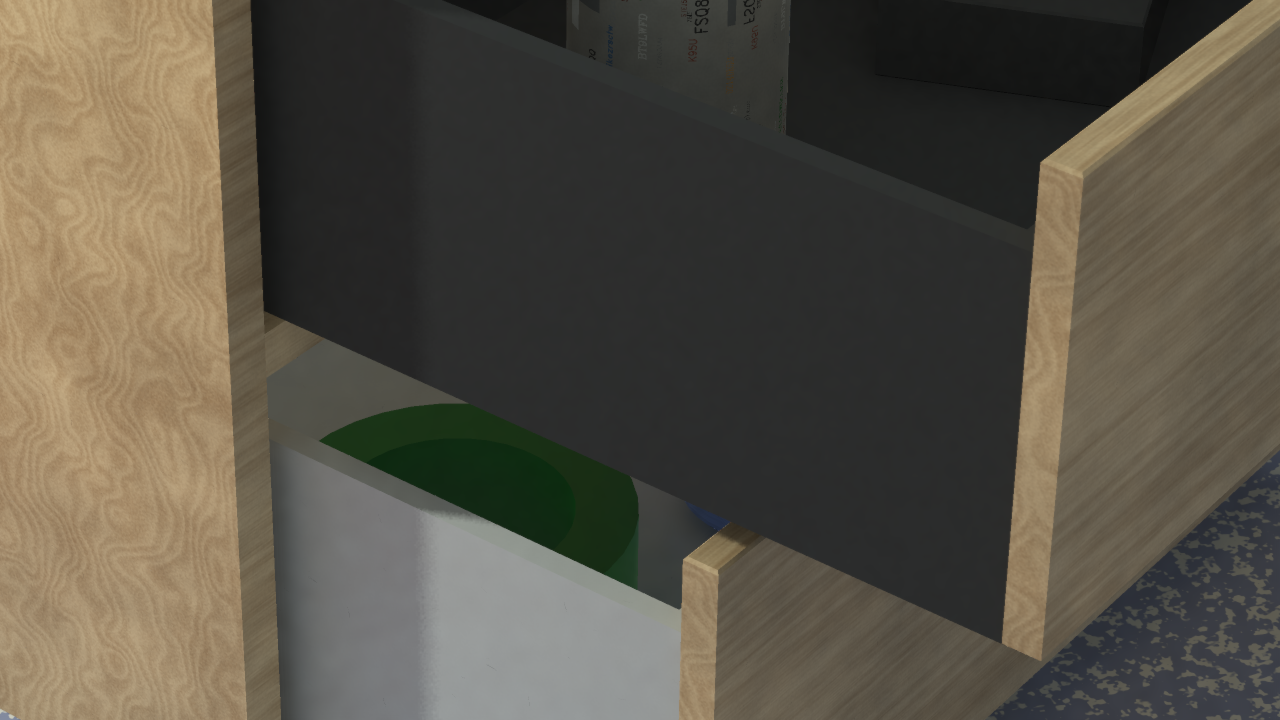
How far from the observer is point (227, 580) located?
1.225m

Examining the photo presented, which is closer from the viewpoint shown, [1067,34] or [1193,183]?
[1193,183]

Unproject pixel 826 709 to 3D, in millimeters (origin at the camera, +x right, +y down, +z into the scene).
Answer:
(54, 102, 1211)

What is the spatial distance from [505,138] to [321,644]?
0.217m

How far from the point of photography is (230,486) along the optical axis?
47.40 inches

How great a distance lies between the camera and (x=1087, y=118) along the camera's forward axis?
4.229 ft

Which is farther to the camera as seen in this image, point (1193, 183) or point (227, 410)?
point (227, 410)

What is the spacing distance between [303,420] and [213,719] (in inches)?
7.69

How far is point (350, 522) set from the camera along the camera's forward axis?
1218 millimetres

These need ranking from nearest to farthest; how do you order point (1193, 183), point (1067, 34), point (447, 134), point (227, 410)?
point (1193, 183)
point (447, 134)
point (227, 410)
point (1067, 34)

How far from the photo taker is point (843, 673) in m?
1.212

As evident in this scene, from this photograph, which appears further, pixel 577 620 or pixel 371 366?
pixel 371 366

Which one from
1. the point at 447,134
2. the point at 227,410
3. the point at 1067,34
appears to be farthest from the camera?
the point at 1067,34

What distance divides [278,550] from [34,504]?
0.081 metres

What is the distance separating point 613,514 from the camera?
1311mm

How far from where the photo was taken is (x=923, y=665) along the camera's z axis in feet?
4.117

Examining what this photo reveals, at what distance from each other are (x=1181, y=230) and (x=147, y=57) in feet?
0.959

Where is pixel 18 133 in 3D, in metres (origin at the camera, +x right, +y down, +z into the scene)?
(-0.178, -0.065, 1.190)

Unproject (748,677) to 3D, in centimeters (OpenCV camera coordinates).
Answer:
(3.0, 8.9, 116.3)

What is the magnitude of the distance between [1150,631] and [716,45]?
11.72 inches

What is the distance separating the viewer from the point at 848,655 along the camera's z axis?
47.64 inches

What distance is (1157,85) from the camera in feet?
3.343

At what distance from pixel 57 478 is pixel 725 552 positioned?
0.767ft
